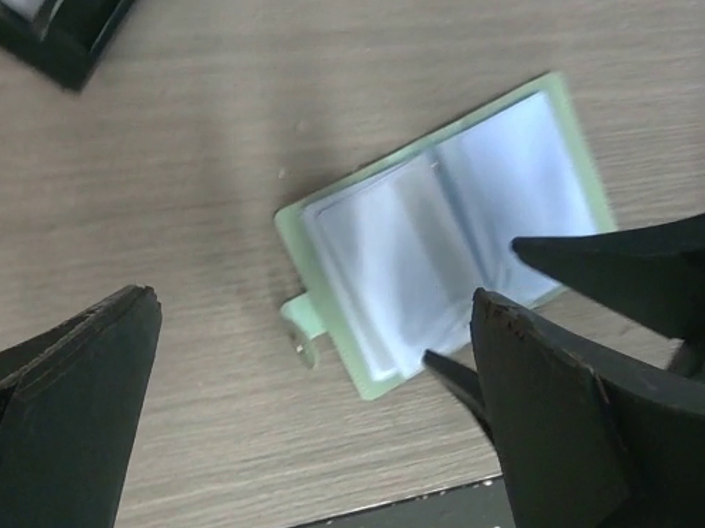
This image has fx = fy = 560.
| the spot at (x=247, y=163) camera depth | 24.1 centimetres |
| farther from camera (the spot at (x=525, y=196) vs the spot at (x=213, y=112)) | The spot at (x=525, y=196) |
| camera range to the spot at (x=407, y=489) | 29.4 centimetres |
